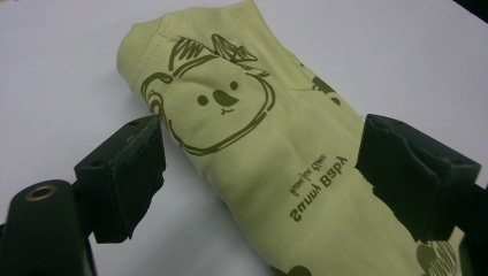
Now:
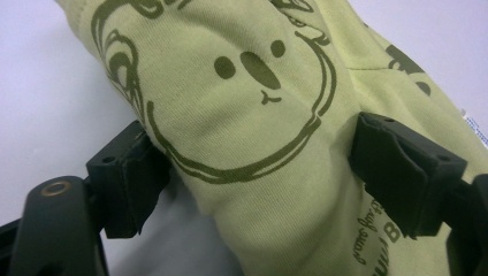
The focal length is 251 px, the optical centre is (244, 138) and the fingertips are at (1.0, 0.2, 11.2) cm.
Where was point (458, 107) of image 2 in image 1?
[358, 113]
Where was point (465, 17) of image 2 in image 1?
[371, 58]
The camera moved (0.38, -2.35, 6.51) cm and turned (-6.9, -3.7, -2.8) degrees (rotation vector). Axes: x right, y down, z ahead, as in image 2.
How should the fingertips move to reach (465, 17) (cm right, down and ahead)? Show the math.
Match in image 1: (371, 58)
Lens distortion: small
With the camera's turn undone = (371, 58) rotated by (6.9, 3.7, 2.8) degrees = (404, 27)
Shift in x = 404 - 465 = -61 px
Pixels from centre = 404 - 244 = 160 px
Depth = (focal length × move right - pixels from centre × move ahead) / shift = (251 × 0.38 - 160 × 6.51) / (-61) = (95.38 - 1041.6) / (-61) = -946.22 / (-61) = 15.5 cm
Right of the camera ≈ 13.8 cm
Down from the camera ≈ -7.5 cm
From the fingertips = (right, down, depth) - fingertips = (13.8, -7.5, 15.5) - (1.0, 0.2, 11.2) = (12.8, -7.7, 4.3) cm
Between the fingers? no
